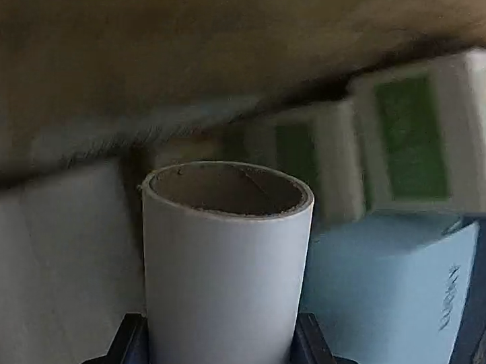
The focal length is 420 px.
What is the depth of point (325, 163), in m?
0.139
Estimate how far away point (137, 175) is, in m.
0.214
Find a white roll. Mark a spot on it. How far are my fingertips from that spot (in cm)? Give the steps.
Where the fingertips would meet: at (225, 326), depth: about 13.1 cm
White roll: at (224, 227), depth: about 8.3 cm
Ahead = object depth - fingertip depth = 8.3 - 13.1 = -4.8 cm
Right of the fingertips: about 0.0 cm
Down from the fingertips: about -3.3 cm
Total distance = sqrt(ahead^2 + right^2 + down^2) = sqrt((-4.8)^2 + 0.0^2 + (-3.3)^2) = 5.8 cm
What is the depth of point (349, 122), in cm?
12.9
